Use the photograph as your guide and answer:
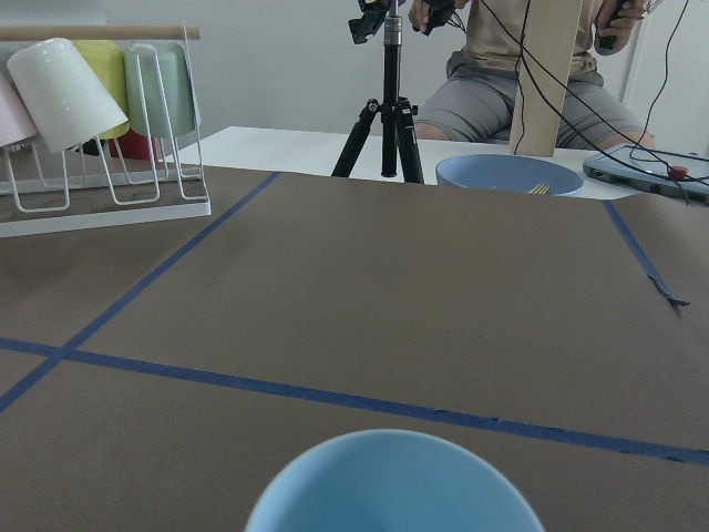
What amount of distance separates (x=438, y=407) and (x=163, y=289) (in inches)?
9.08

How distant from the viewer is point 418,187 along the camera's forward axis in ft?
2.040

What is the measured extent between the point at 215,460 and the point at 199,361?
81 mm

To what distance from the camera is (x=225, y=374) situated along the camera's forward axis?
31.2cm

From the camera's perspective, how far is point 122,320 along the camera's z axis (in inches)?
14.15

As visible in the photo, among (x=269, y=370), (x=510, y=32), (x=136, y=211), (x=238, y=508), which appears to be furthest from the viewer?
(x=510, y=32)

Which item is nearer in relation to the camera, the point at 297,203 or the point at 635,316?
the point at 635,316

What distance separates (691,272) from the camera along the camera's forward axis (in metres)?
0.441

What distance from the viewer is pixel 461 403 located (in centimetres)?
29.2

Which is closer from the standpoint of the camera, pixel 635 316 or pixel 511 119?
pixel 635 316

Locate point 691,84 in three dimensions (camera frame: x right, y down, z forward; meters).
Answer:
(1.410, -0.772, 2.145)

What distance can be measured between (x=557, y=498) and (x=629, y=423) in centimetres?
7.3

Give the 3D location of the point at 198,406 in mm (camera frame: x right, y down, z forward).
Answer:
(-87, 76, 287)

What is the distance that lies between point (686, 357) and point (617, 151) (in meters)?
0.871

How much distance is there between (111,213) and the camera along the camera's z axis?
49.9 centimetres

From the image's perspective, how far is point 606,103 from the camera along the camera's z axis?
132.1 centimetres

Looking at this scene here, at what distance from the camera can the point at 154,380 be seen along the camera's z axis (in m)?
0.305

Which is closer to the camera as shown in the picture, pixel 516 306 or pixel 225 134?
pixel 516 306

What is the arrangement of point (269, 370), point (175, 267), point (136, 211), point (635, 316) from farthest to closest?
point (136, 211) > point (175, 267) > point (635, 316) > point (269, 370)

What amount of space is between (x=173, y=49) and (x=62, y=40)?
9.7 cm

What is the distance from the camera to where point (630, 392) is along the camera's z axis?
30.3 centimetres

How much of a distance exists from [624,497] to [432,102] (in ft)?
4.164

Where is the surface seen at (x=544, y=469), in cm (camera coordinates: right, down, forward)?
(9.3, 9.8, 25.3)
